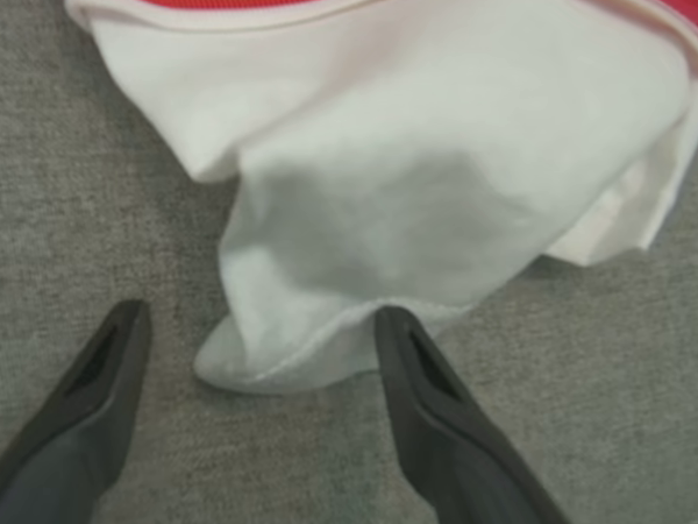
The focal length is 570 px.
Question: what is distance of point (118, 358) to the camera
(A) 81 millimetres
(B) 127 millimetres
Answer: A

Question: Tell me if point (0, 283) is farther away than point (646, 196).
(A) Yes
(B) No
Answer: B

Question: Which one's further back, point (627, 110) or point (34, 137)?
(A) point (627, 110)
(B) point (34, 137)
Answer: A

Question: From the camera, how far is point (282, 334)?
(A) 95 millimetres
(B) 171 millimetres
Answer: A

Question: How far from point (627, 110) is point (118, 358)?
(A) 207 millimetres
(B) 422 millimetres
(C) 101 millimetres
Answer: C

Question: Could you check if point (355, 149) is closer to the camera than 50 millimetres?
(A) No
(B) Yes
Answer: A

